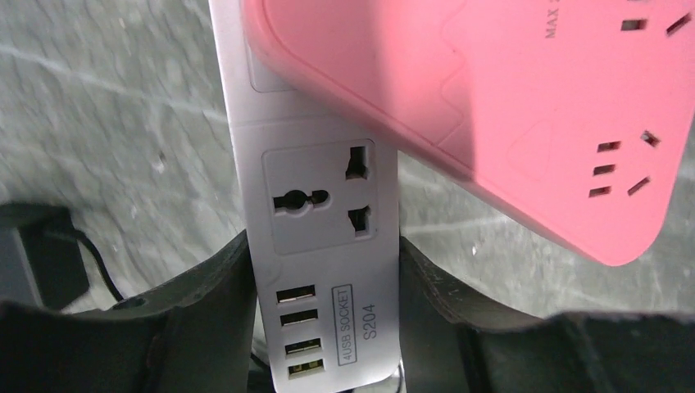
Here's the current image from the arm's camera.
gripper lateral delta to the black adapter:
Left by 13.2 cm
the white power strip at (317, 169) sideways distance from gripper:
Left by 0.2 cm
